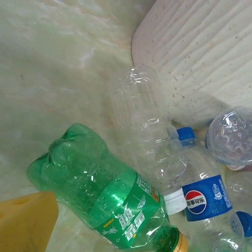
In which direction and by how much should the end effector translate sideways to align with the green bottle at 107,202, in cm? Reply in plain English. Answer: I need to move sideways to line up with the green bottle at 107,202, and the move is 3.9 cm to the left.
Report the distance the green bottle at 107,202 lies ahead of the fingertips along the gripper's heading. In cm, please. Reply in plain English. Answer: Ignoring sideways offset, the green bottle at 107,202 is ahead of the fingertips along the tool axis by 3.6 cm.
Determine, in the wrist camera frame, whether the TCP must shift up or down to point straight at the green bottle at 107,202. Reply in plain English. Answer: For the fingers to point right at the green bottle at 107,202, the wrist-cam view says move down.
